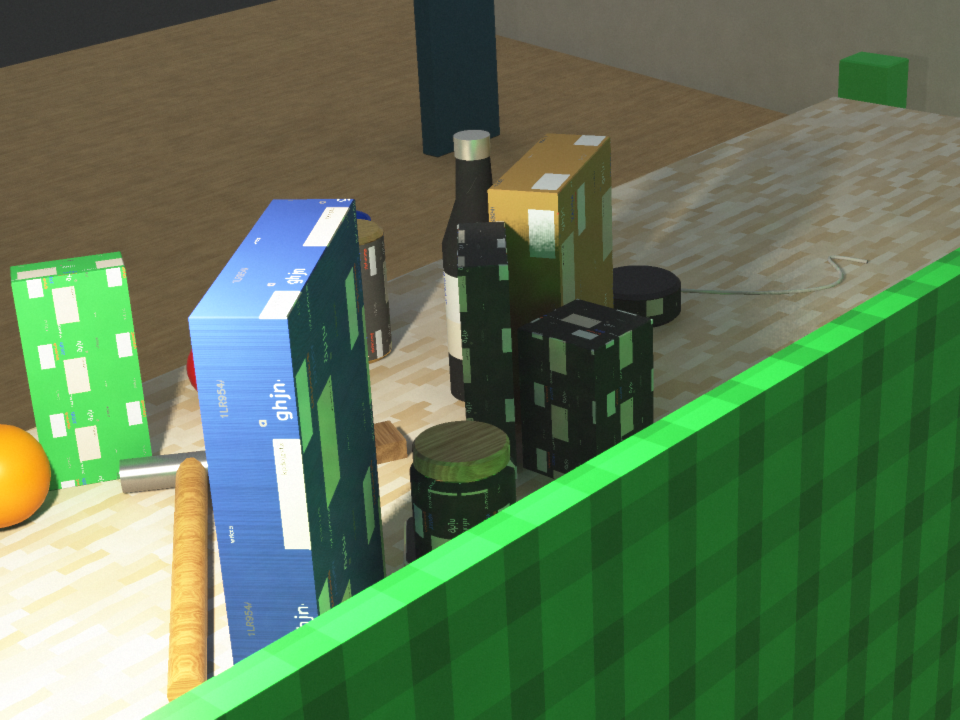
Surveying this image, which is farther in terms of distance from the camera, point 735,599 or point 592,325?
point 592,325

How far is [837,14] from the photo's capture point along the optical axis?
476.8 cm

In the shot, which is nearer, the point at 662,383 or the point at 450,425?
the point at 450,425

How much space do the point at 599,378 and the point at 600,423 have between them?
3.7cm

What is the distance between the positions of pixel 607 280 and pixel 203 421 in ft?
2.081

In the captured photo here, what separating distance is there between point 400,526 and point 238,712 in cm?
67.6

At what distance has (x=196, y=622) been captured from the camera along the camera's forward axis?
1.097m

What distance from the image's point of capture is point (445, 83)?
187.26 inches

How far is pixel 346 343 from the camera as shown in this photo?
1.019 meters

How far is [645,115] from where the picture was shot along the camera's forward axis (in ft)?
16.761

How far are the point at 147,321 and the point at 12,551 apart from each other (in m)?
2.571

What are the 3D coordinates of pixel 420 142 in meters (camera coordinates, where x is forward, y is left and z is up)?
(4.961, 0.177, 0.648)

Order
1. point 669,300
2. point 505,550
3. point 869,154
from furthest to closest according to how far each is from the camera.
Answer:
point 869,154 > point 669,300 > point 505,550

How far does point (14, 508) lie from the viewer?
4.088 ft

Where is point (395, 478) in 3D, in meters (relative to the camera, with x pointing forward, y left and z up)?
(1.319, 0.067, -0.094)

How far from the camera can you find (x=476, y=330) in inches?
49.39

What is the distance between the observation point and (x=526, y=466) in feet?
4.331
